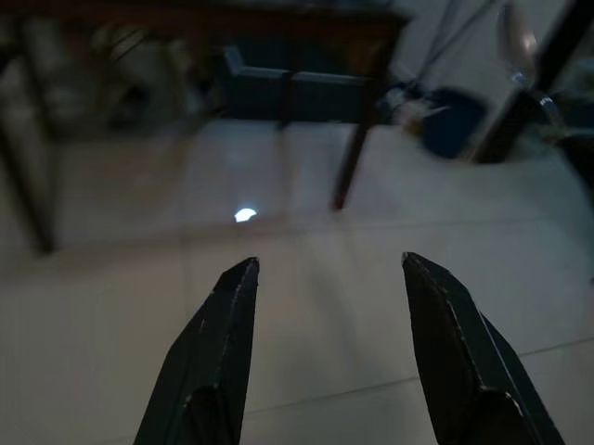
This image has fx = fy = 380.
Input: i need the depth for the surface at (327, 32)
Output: 35.7 in
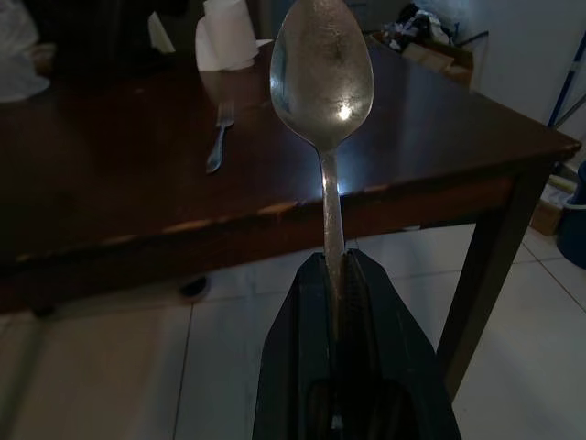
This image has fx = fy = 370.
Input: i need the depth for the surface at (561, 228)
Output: 45.6 in
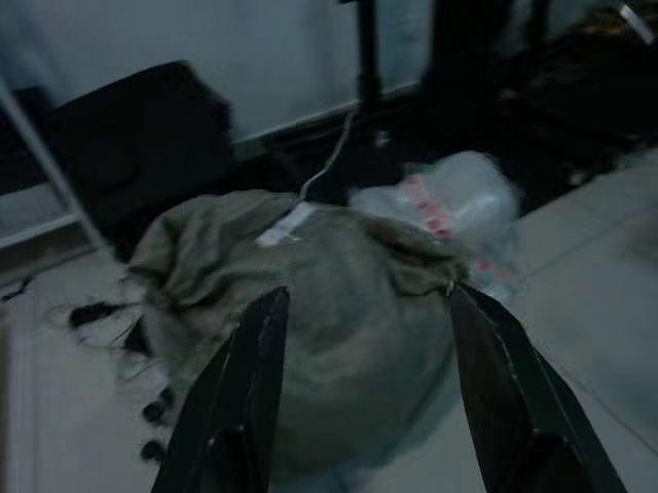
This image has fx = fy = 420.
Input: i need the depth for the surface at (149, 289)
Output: 24.2 in
